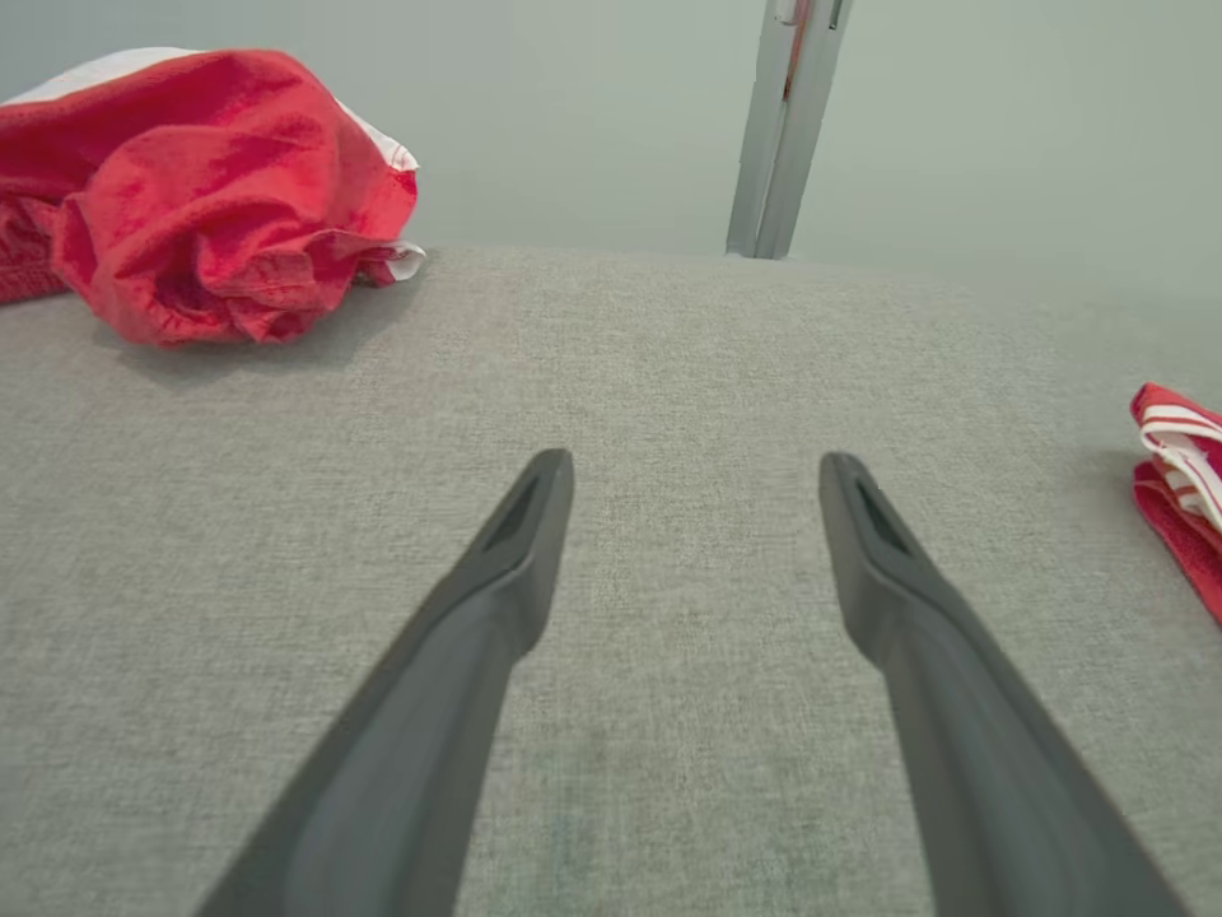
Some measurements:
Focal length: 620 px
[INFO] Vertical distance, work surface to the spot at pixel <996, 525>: 0 inches
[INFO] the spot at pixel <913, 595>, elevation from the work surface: 4 inches
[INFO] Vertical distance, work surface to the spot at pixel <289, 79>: 3 inches
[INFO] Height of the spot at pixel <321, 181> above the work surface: 2 inches
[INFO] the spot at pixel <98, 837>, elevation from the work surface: 0 inches
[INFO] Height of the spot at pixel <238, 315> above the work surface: 1 inch
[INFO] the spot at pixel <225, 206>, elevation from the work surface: 2 inches
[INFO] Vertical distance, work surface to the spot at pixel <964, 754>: 4 inches
